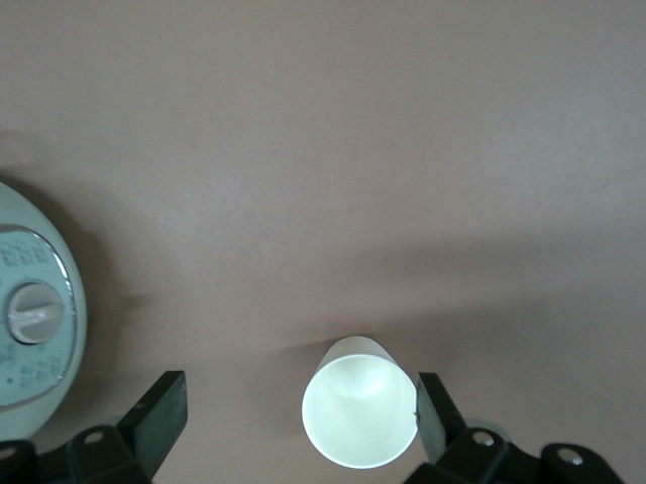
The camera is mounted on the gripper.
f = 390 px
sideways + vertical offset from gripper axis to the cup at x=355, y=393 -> right by 3.5 cm and down by 7.8 cm
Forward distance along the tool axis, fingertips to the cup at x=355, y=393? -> about 16.2 cm
